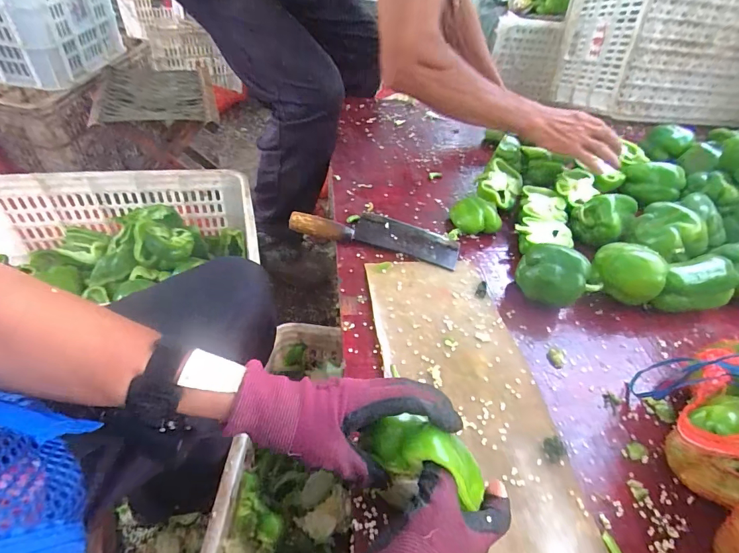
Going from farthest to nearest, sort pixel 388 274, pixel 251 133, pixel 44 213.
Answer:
pixel 251 133 → pixel 44 213 → pixel 388 274

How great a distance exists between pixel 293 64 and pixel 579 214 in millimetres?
531

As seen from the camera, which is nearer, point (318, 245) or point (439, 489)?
point (439, 489)

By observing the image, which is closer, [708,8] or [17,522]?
[17,522]

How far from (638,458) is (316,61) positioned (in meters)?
0.701

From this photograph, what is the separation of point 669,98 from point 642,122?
0.214ft

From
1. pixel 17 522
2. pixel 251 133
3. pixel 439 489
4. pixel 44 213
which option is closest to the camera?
pixel 17 522

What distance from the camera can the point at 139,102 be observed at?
869 mm

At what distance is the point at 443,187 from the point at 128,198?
60.0 cm

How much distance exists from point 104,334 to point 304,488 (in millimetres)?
310

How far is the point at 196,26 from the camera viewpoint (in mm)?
1116

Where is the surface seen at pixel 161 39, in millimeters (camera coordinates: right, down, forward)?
(-579, -661, 1118)

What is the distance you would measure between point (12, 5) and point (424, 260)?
0.901 metres

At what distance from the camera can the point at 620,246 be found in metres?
0.560

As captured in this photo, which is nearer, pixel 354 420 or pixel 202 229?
pixel 354 420

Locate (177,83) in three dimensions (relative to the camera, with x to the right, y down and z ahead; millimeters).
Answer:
(-444, -445, 927)

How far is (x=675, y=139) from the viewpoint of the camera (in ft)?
2.544

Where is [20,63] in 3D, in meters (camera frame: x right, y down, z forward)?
(-0.704, -0.431, 0.812)

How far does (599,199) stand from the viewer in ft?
2.079

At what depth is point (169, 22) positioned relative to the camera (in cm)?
115.5

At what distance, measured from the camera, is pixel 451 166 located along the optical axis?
2.596ft

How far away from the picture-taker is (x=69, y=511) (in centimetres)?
21.6

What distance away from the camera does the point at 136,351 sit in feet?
0.973
